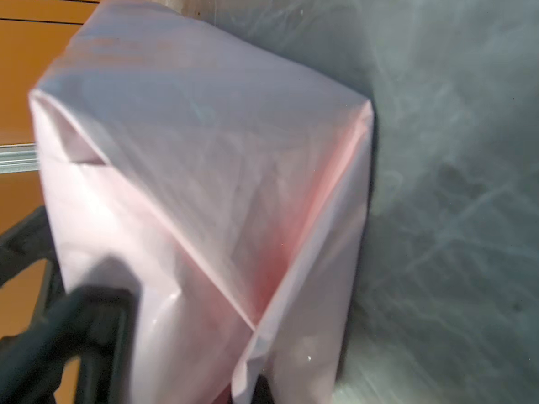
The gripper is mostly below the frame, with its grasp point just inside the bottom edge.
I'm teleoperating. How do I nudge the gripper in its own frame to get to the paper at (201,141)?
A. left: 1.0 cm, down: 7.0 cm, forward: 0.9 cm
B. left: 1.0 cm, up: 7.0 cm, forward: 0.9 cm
B. left: 1.0 cm, up: 7.0 cm, forward: 0.9 cm
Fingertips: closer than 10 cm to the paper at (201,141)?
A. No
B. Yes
B. Yes
